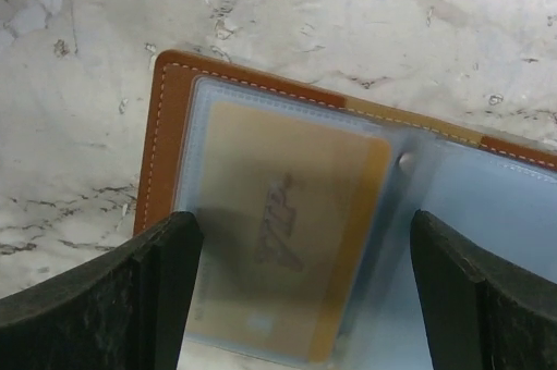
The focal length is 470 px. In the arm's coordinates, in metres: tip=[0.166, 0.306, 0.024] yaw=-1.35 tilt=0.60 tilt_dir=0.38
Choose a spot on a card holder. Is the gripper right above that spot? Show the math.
Card holder: pixel (302, 168)
Where the gripper would land: (307, 212)
Error right in the picture ~ -0.001 m
Error up in the picture ~ 0.016 m
Picture right, in the arm's axes = (cos(yaw), sin(yaw)) = (cos(-1.35), sin(-1.35)) = (0.219, -0.976)
Picture up, in the arm's axes = (-sin(yaw), cos(yaw)) = (0.976, 0.219)
Move = error right * picture right + error up * picture up = -0.001 * (0.219, -0.976) + 0.016 * (0.976, 0.219) = (0.015, 0.004) m
New position = tip + move = (0.166, 0.306) + (0.015, 0.004) = (0.181, 0.310) m
Length of the move = sqrt(0.015**2 + 0.004**2) = 0.016 m
Lined up (within 0.02 m)? 0.016 < 0.02, so yes
